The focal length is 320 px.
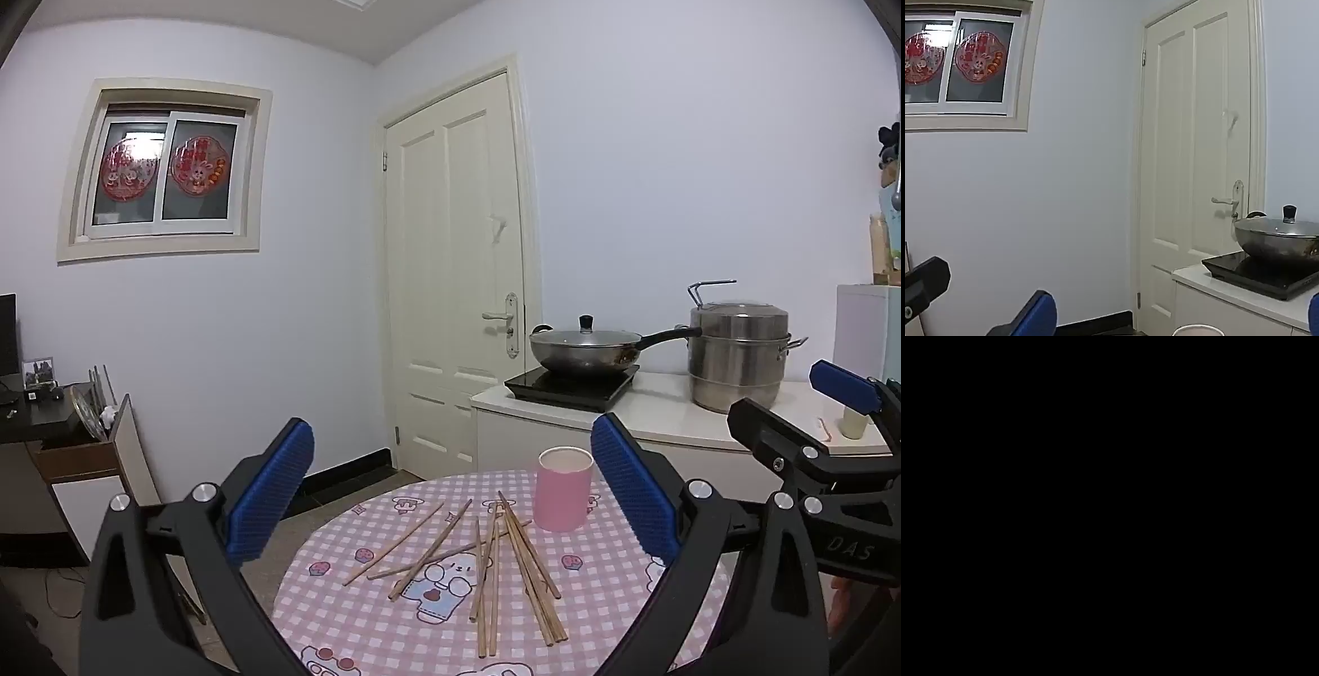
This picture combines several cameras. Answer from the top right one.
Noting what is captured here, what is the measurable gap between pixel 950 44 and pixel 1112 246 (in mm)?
1615

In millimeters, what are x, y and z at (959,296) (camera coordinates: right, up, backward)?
(-892, -667, -1524)

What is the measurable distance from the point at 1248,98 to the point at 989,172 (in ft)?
4.407

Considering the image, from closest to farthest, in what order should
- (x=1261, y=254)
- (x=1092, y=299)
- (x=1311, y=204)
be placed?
(x=1261, y=254) → (x=1311, y=204) → (x=1092, y=299)

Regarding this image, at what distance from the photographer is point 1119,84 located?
1.998 meters

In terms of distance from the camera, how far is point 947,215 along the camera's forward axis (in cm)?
153.4

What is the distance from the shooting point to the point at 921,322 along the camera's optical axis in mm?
1397

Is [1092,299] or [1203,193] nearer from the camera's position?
[1203,193]

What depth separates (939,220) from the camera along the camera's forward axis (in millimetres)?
1509

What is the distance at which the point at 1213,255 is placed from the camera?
4.459 ft

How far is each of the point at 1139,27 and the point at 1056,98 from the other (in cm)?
76.4

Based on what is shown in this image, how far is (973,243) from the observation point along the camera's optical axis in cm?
158.7

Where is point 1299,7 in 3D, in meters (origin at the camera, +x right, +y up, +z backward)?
(0.687, 0.667, -0.976)

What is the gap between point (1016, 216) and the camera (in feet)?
5.597

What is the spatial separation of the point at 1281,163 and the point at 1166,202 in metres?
0.750

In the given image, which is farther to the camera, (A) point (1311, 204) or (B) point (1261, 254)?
(A) point (1311, 204)

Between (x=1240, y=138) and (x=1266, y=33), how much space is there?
0.475 meters

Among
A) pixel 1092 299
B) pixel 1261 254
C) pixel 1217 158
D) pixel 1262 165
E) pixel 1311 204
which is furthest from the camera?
pixel 1092 299

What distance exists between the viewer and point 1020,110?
172.9 cm

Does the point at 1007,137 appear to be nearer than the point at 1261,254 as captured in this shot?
No

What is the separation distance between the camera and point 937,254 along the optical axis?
4.893ft

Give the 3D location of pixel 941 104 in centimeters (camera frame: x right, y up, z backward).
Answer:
(-98.9, 37.7, -160.6)

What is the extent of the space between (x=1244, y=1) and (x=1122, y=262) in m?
1.667
